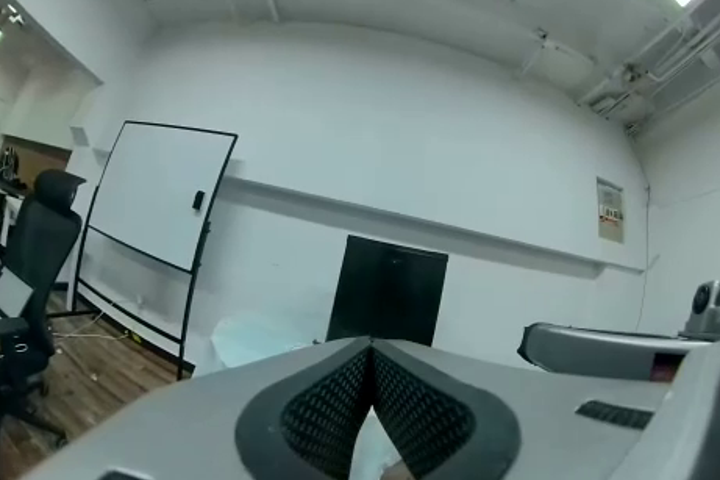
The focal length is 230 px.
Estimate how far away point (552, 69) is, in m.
1.57
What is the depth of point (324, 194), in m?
1.42
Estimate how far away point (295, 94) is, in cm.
155.4
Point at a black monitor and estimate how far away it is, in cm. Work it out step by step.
Location: (389, 294)
Edge pixels: (335, 286), (438, 307)
Apparent size = √((438 − 335)² + (307 − 286)²) = 105 px
Physical size ≈ 39.6 cm
Distance from the camera = focal length × physical size / apparent size = 230 × 39.6 / 105 = 86.7 cm
